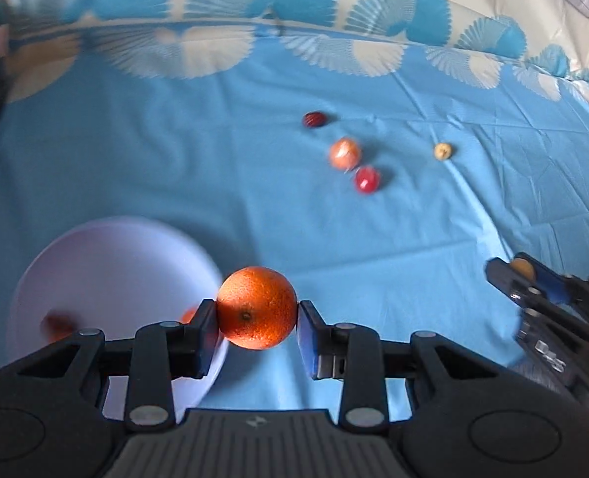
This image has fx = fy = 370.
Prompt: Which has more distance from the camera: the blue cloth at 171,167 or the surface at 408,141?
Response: The surface at 408,141

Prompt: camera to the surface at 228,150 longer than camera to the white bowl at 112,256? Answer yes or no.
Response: Yes

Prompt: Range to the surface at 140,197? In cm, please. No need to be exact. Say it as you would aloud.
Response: Thirty-seven centimetres

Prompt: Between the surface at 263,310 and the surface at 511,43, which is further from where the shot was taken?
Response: The surface at 511,43

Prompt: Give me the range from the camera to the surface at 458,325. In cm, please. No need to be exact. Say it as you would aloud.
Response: Thirty-seven centimetres

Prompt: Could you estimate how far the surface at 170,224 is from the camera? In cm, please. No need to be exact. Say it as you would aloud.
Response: Thirty-six centimetres

